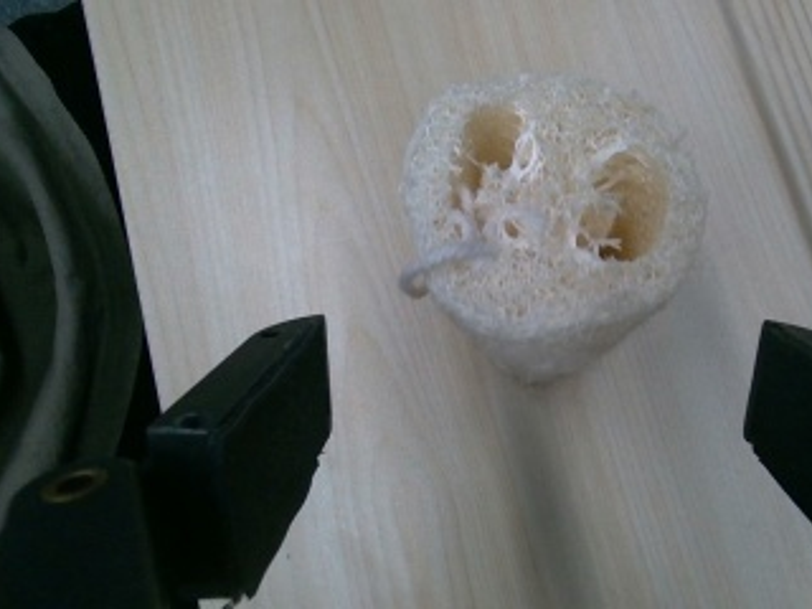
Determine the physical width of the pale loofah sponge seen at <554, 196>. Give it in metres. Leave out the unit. 0.058
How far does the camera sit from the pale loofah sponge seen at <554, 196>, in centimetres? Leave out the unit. 10.5
